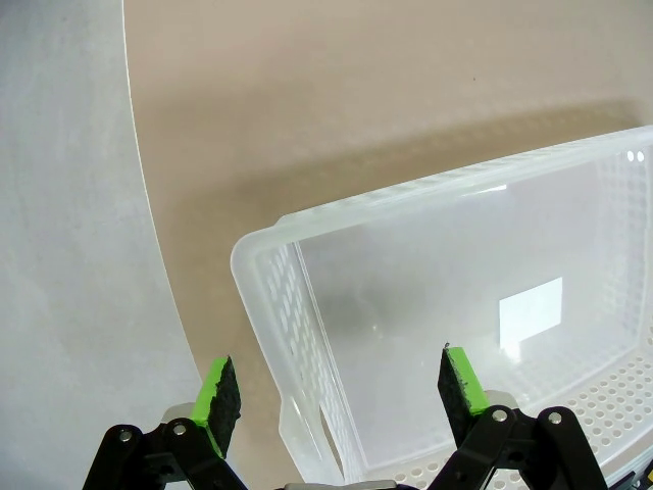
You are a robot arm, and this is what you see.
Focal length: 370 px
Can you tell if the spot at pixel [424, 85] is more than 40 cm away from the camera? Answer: Nope
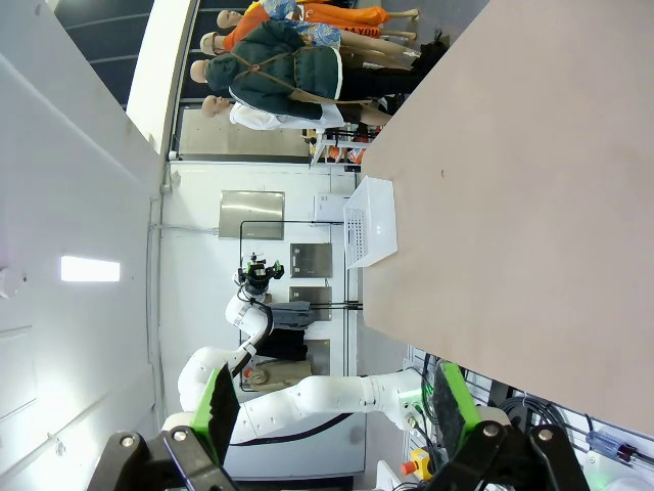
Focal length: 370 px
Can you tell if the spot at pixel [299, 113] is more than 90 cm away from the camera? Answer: Yep
